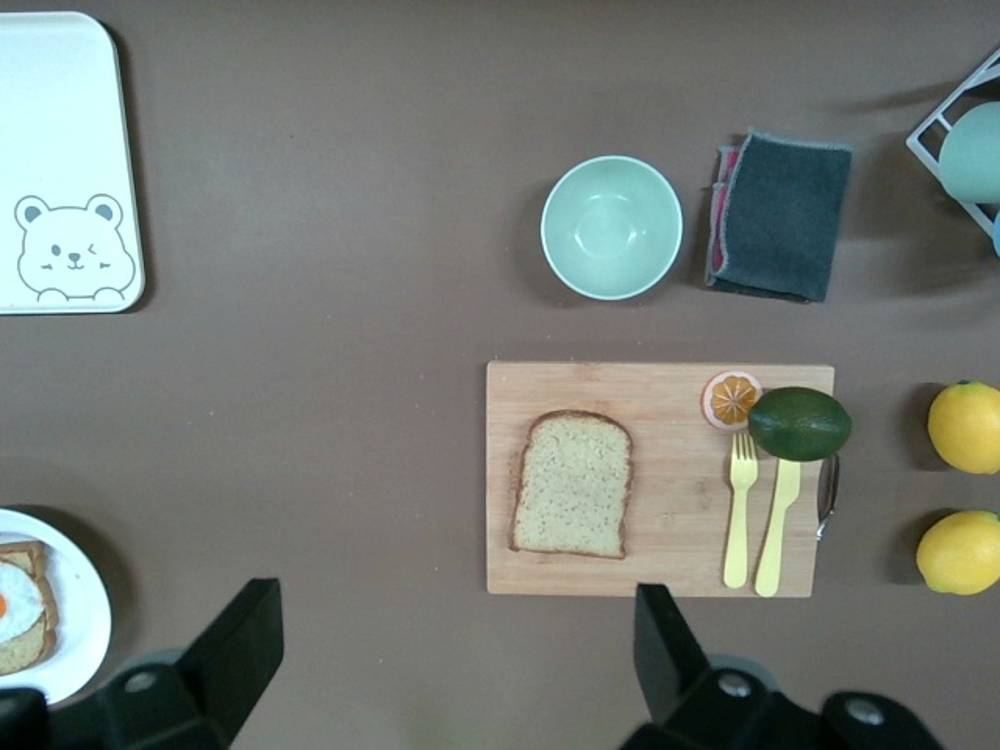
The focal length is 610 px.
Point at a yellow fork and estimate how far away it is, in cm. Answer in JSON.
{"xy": [744, 457], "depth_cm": 57.5}
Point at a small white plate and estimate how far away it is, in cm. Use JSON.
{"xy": [74, 660], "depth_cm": 63.1}
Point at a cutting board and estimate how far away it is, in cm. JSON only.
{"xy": [678, 507], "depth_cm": 59.5}
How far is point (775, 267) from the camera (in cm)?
53.9
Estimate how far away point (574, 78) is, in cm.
54.5
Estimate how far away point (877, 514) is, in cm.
60.1
